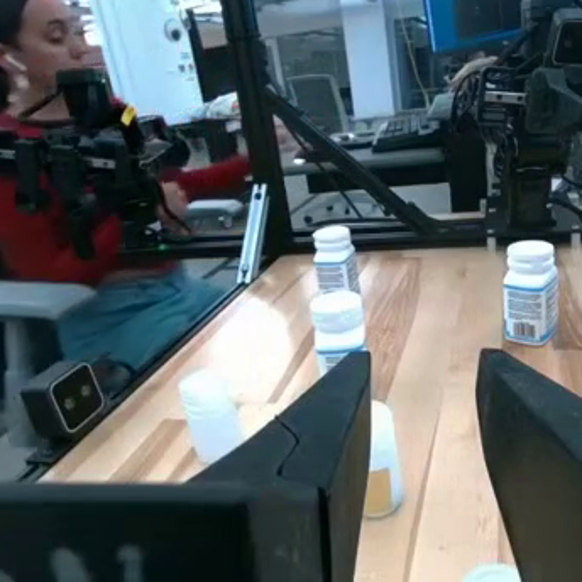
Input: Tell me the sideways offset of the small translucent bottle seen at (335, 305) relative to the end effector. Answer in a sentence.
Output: The horizontal offset in the image from the tool tip to the small translucent bottle seen at (335, 305) is 0.038 m left.
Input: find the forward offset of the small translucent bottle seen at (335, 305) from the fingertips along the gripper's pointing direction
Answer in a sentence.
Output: Looking down the gripper's axis, the fingertips are behind the small translucent bottle seen at (335, 305) by 0.282 m.
